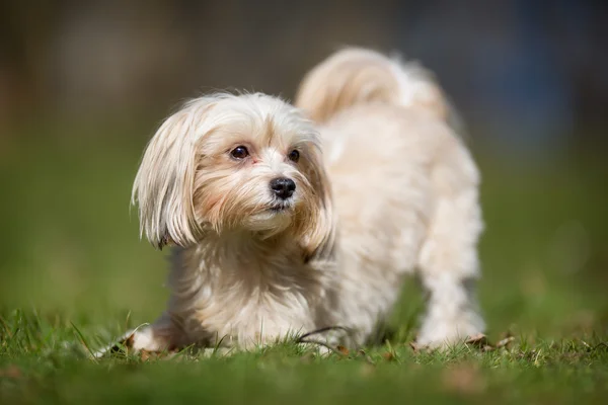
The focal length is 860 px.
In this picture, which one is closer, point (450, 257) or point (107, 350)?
point (107, 350)

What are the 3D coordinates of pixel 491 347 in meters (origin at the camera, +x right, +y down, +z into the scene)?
(0.87, 0.67, 3.97)

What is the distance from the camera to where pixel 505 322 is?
5883 millimetres

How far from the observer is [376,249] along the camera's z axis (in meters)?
4.68

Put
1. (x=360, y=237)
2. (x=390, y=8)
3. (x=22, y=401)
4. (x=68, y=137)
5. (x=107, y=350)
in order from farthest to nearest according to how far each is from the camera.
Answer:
(x=390, y=8)
(x=68, y=137)
(x=360, y=237)
(x=107, y=350)
(x=22, y=401)

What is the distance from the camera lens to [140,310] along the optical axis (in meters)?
5.69

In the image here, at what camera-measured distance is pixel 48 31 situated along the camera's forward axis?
20.1 metres

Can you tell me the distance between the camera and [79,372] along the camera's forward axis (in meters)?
2.82

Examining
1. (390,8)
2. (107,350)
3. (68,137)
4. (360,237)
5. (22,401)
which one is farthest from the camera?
(390,8)

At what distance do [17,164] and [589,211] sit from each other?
1001 cm

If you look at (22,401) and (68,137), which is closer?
(22,401)

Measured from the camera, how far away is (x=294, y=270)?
409 cm

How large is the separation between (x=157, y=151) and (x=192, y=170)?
0.67ft

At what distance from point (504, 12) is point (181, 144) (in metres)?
19.6

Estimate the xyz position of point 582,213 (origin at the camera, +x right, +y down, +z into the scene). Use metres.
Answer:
(4.41, 0.17, 13.56)

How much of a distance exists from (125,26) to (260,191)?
18.2 meters

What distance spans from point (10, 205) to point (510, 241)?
23.3 ft

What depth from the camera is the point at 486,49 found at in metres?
22.0

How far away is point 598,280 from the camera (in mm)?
8984

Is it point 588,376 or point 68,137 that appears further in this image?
point 68,137

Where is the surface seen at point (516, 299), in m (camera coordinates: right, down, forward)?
(1.56, 0.71, 6.28)

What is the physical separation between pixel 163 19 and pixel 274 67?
3190 millimetres

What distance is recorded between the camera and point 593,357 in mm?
3479
